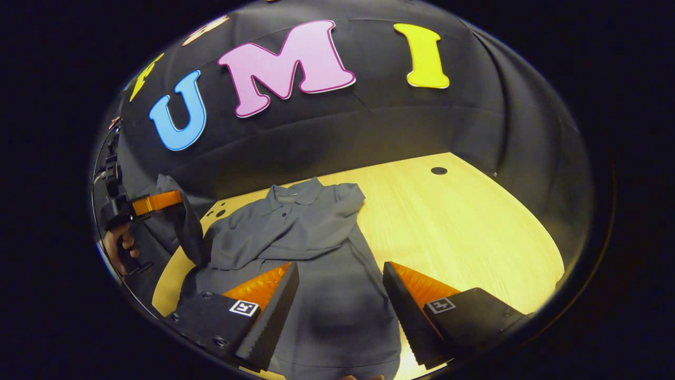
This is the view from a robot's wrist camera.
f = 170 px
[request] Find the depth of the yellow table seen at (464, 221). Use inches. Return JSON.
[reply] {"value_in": 11}
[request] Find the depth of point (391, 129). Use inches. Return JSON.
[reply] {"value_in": 20}
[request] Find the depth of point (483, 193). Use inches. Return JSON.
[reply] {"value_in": 13}
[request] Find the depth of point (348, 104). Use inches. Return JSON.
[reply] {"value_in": 17}
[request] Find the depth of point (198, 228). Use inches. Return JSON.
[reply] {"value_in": 11}
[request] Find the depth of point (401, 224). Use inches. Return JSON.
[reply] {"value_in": 13}
